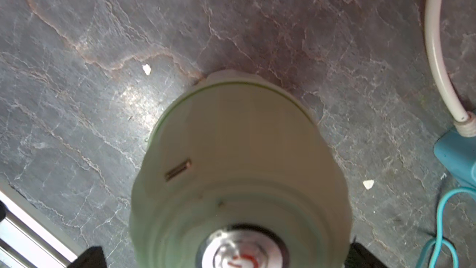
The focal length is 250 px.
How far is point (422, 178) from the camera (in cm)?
19.8
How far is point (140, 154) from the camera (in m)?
0.19
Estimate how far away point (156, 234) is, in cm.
7.5
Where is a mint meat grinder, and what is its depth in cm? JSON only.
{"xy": [237, 166], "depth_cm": 7.1}
